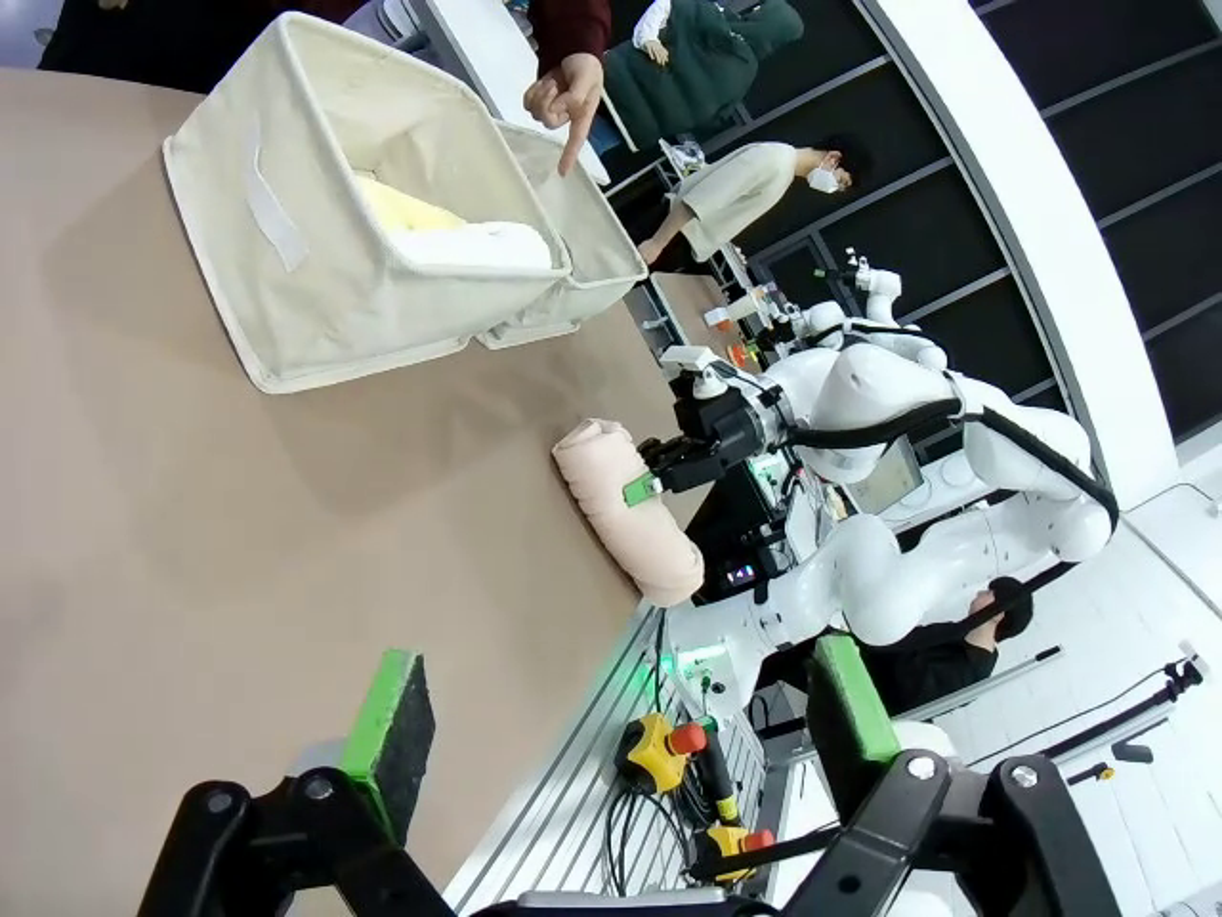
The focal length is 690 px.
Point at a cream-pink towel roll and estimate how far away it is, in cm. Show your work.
Position in the image: (596, 457)
Opposite edges: (578, 427), (682, 601)
Size in the image = √((682 − 578)² + (601 − 427)²) = 203 px
Physical size ≈ 22.1 cm
Depth = focal length × physical size / size in the image = 690 × 22.1 / 203 = 75.1 cm
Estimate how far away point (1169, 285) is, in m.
3.552
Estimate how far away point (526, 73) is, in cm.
138.7
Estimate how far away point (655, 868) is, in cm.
77.5
